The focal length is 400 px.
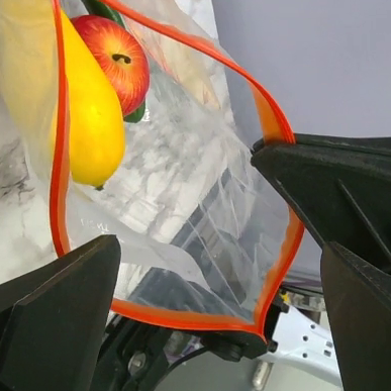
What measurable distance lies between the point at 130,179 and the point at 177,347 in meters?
0.242

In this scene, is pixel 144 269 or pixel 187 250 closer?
pixel 144 269

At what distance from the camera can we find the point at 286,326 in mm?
441

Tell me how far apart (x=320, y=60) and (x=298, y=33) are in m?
0.048

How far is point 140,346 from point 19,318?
0.421m

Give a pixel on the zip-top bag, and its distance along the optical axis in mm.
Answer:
(180,206), 531 mm

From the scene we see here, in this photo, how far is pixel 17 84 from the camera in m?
0.224

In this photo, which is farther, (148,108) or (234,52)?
(234,52)

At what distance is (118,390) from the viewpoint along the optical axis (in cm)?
45.9

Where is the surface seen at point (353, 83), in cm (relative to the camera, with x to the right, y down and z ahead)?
(22.5, -16.0, 54.6)

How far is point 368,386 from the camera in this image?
0.092 m

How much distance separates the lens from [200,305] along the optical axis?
0.479 metres

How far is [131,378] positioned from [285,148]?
0.406 m

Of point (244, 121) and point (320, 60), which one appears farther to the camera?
point (244, 121)

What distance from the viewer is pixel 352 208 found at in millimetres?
166

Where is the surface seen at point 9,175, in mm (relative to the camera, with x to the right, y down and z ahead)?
(-141, -15, 316)

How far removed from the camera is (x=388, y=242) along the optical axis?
0.560ft

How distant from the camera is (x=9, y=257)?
32.5 cm
